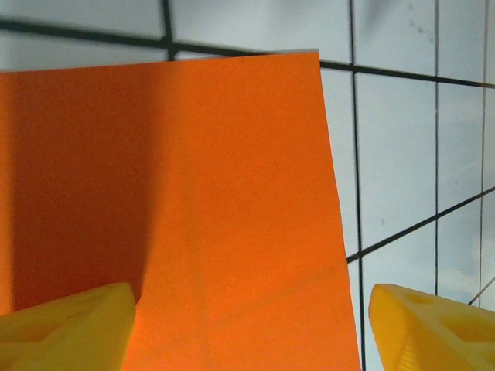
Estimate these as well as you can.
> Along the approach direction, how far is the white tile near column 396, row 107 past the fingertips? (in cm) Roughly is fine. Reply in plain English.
The axial distance from the jaws to the white tile near column 396, row 107 is 12 cm.
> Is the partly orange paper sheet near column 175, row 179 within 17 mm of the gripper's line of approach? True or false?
false
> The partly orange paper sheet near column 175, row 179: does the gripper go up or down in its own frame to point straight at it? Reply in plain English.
To aim directly at the partly orange paper sheet near column 175, row 179, the end effector must shift, in its own frame, up.
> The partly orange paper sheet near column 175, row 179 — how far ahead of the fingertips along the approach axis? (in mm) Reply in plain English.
Only counting the approach direction, the partly orange paper sheet near column 175, row 179 is forward of the fingertip plane by 24 mm.
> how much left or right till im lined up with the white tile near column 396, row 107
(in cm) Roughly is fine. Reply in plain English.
With respect to the gripper tips, the lateral displacement of the white tile near column 396, row 107 is 9 cm right.
